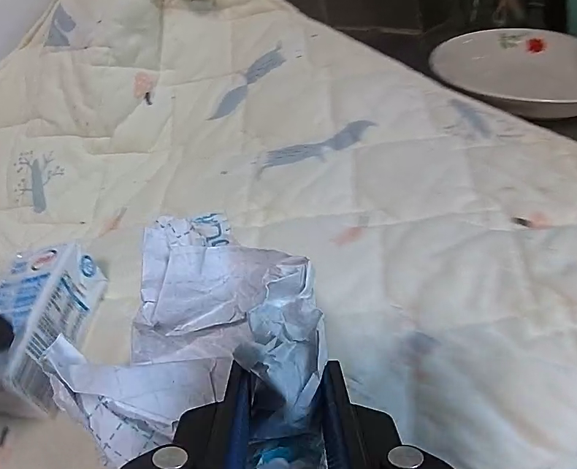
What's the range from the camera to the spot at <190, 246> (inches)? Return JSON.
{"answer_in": 6.0}
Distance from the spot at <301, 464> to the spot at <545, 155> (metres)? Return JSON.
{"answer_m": 0.248}
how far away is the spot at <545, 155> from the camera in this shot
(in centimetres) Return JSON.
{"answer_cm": 25.5}
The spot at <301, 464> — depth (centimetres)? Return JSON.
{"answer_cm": 10.7}
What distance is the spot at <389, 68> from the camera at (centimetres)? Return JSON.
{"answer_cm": 34.7}
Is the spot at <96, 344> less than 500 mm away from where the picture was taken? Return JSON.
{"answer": true}
